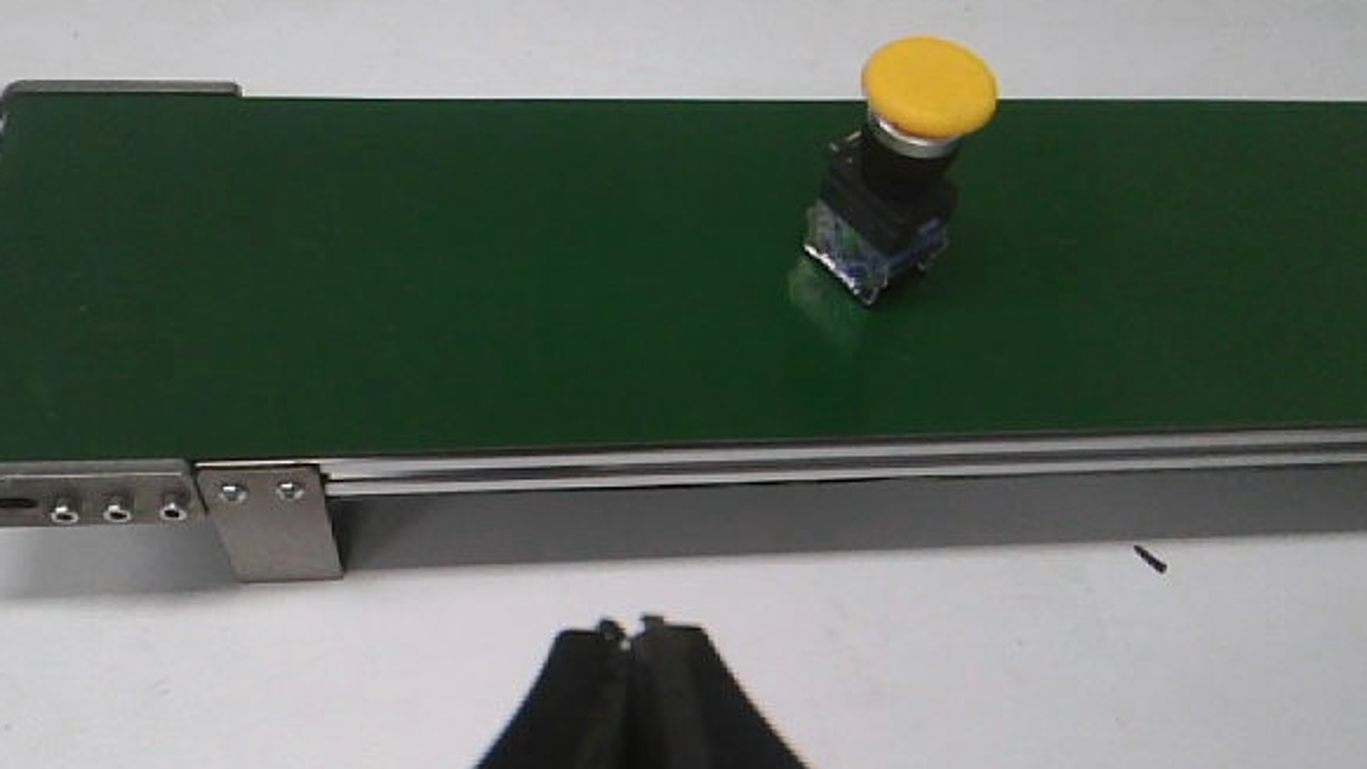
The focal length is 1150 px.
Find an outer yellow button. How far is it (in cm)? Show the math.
Location: (925, 85)
Opposite edges: (864, 87), (996, 87)
Size in the image = 996 - 864 = 132 px
Actual size ~ 3.7 cm
Distance = focal length * actual size / size in the image = 1150 * 3.7 / 132 = 32.2 cm
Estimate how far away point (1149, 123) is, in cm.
43.5
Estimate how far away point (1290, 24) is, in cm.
59.5
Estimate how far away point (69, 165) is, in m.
0.38
